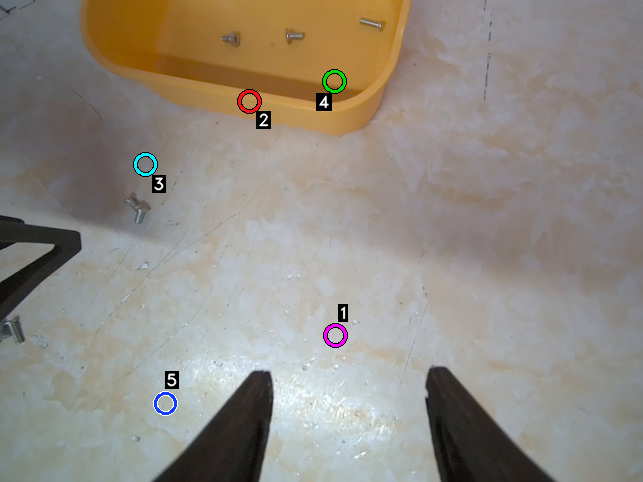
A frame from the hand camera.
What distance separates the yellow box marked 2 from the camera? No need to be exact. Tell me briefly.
20 centimetres or so.
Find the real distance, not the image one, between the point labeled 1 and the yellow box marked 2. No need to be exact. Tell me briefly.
Best guess: 19 centimetres.
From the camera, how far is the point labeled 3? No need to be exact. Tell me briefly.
About 28 centimetres from the camera.
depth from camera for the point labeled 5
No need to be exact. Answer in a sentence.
I'd say 26 centimetres.
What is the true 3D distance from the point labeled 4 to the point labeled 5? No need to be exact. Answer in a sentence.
They're about 31 centimetres apart.
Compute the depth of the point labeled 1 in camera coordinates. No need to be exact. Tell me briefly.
Approximately 24 centimetres.
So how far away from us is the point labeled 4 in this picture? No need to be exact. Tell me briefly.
About 25 centimetres.
